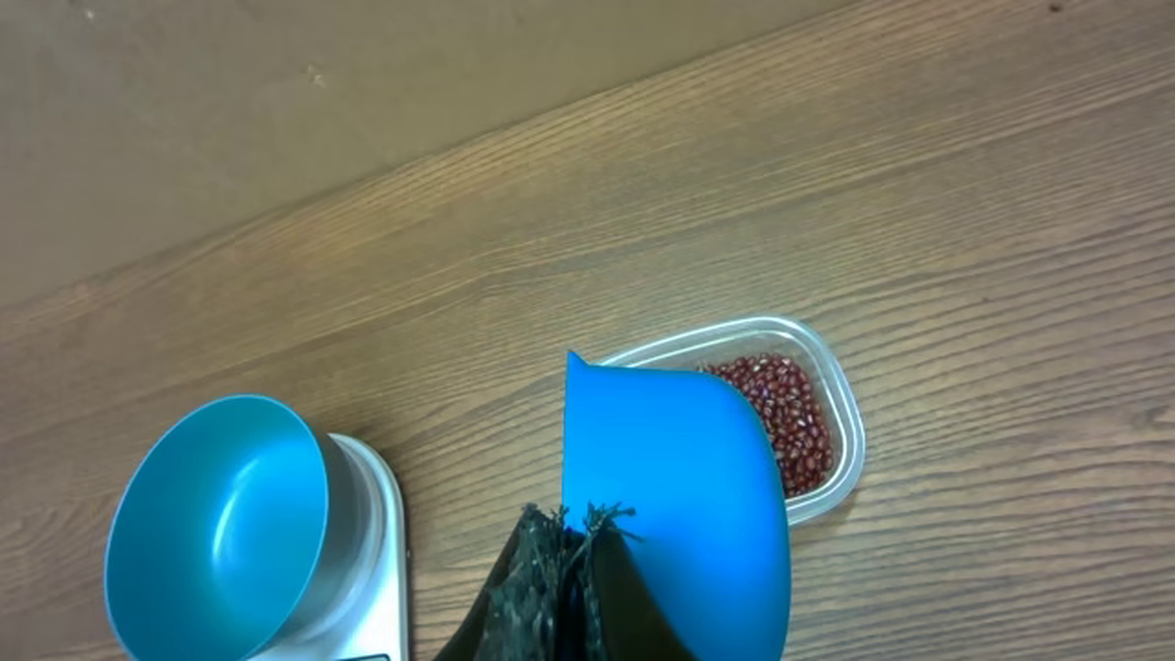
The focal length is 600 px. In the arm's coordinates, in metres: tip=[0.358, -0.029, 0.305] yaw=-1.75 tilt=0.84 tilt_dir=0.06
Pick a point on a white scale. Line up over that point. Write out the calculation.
White scale: at (357, 632)
Going straight down, the gripper lands at: (712, 562)
Error right in the picture ≈ -0.237 m
Error up in the picture ≈ -0.045 m
Picture right, in the arm's axes = (cos(yaw), sin(yaw)) = (cos(-1.75), sin(-1.75)) = (-0.178, -0.984)
Picture up, in the arm's axes = (-sin(yaw), cos(yaw)) = (0.984, -0.178)
Move = error right * picture right + error up * picture up = -0.237 * (-0.178, -0.984) + (-0.045) * (0.984, -0.178) = (-0.002, 0.241) m
Target = tip + move = (0.358, -0.029) + (-0.002, 0.241) = (0.356, 0.212) m
Length of the move = sqrt((-0.002)^2 + 0.241^2) = 0.241 m
Lined up already (within 0.02 m)? 0.241 >= 0.02, so no
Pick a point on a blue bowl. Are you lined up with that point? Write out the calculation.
Blue bowl: at (226, 533)
Going straight down, the gripper lands at: (712, 562)
Error right in the picture ≈ -0.347 m
Error up in the picture ≈ 0.017 m
Picture right, in the arm's axes = (cos(yaw), sin(yaw)) = (cos(-1.75), sin(-1.75)) = (-0.178, -0.984)
Picture up, in the arm's axes = (-sin(yaw), cos(yaw)) = (0.984, -0.178)
Move = error right * picture right + error up * picture up = -0.347 * (-0.178, -0.984) + 0.017 * (0.984, -0.178) = (0.078, 0.338) m
Target = tip + move = (0.358, -0.029) + (0.078, 0.338) = (0.436, 0.309) m
Length of the move = sqrt(0.078^2 + 0.338^2) = 0.347 m
Lined up (within 0.02 m)? 0.347 >= 0.02, so no
